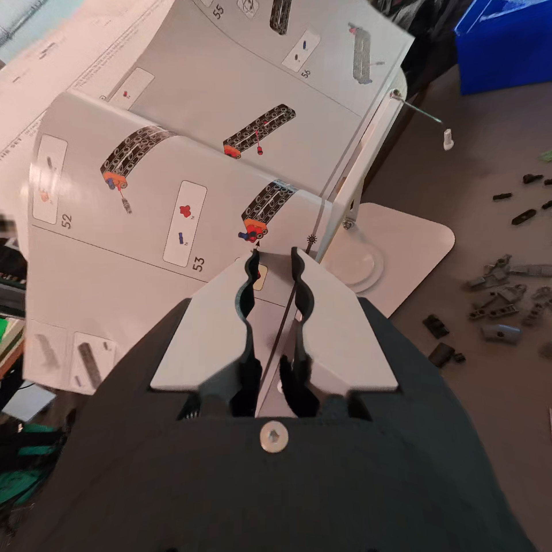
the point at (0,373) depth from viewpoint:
110.7 centimeters
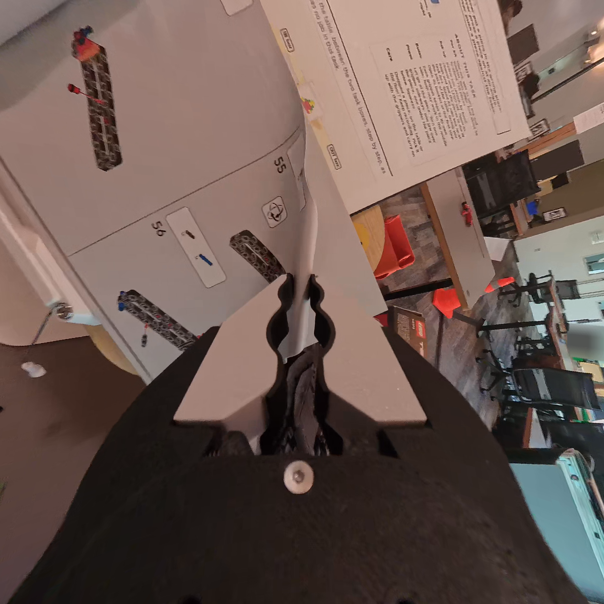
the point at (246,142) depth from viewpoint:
16.0 centimeters
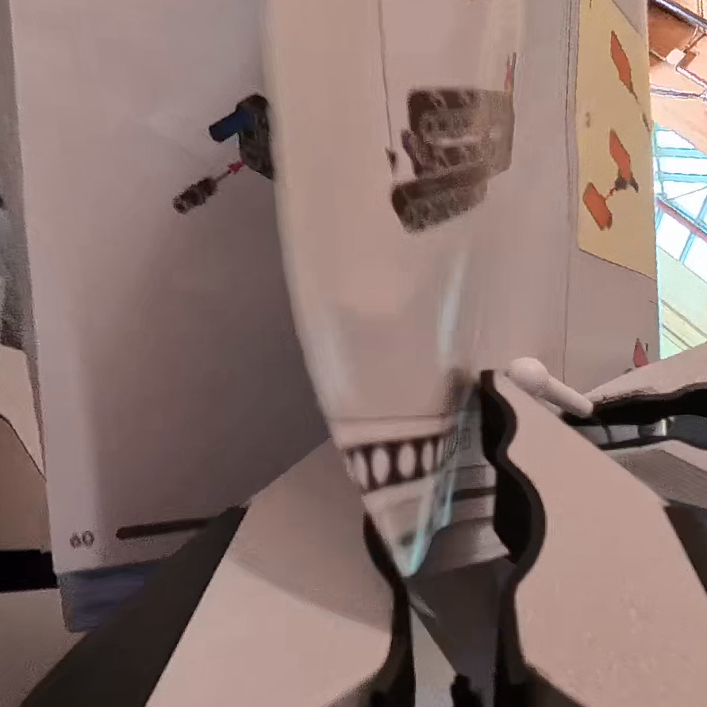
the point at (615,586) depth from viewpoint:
7.3 centimeters
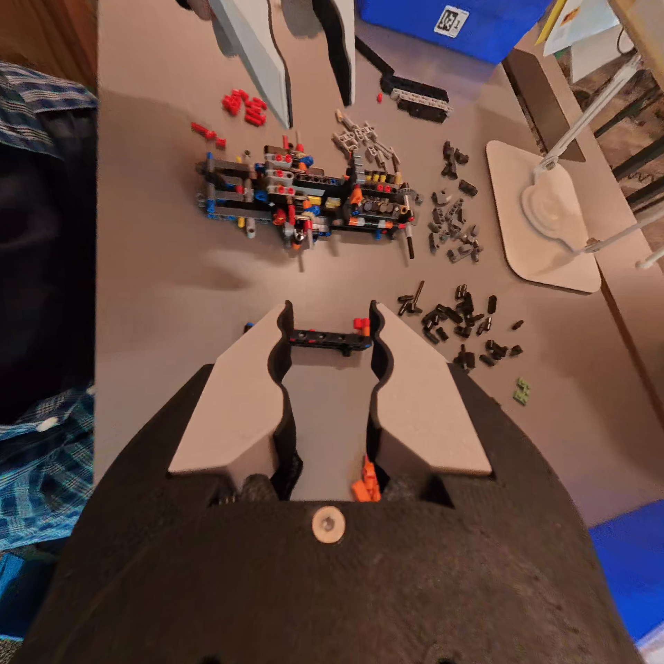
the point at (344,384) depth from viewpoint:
24.0 centimeters
